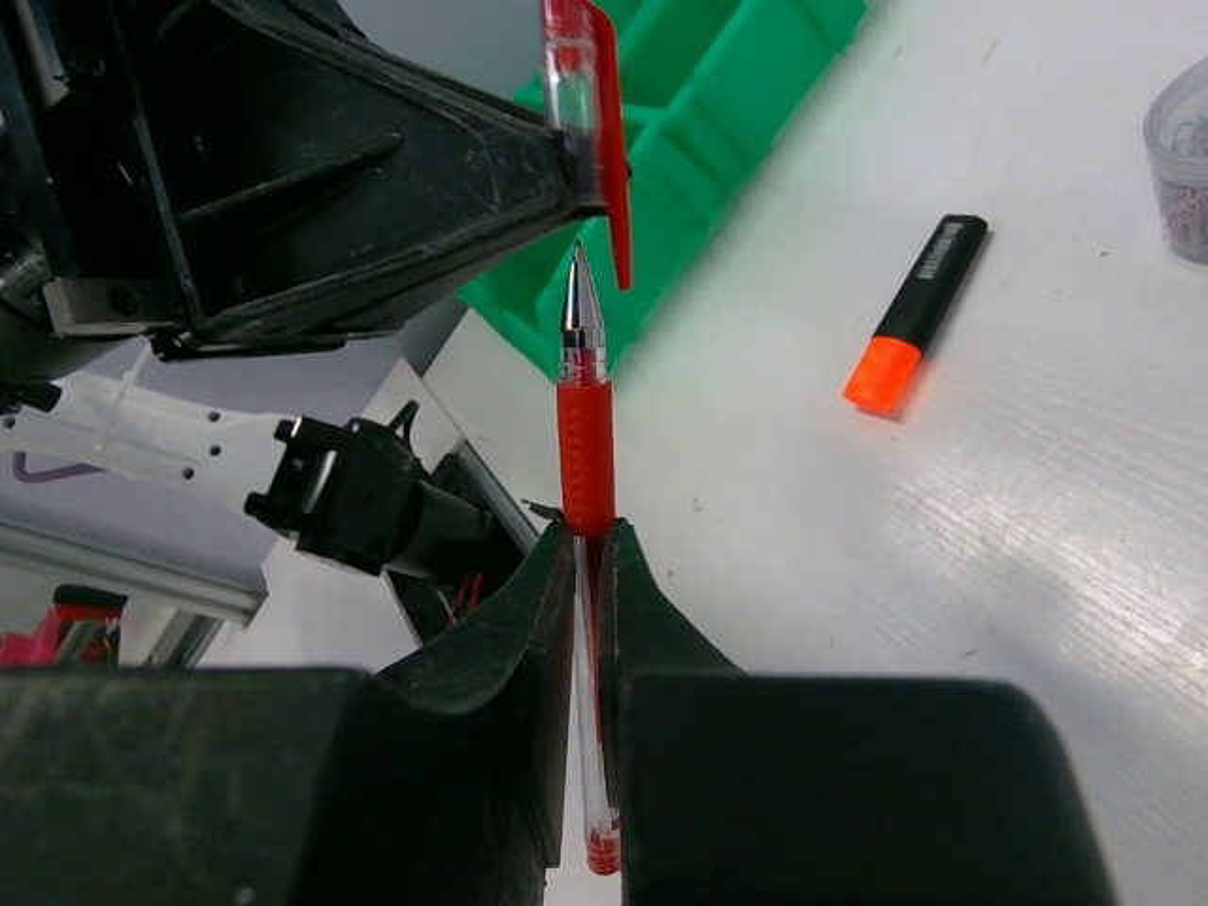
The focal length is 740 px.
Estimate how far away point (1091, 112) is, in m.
0.343
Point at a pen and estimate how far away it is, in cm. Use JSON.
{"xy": [586, 391], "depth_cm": 13.2}
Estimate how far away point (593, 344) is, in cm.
13.0
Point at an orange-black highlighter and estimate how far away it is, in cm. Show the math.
Pixel: (878, 385)
Endpoints: (866, 411), (965, 215)
Size in the image = √((965 − 866)² + (411 − 215)²) = 220 px
True size ≈ 10.7 cm
Depth = focal length × true size / size in the image = 740 × 10.7 / 220 = 36.0 cm
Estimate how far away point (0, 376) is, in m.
0.215
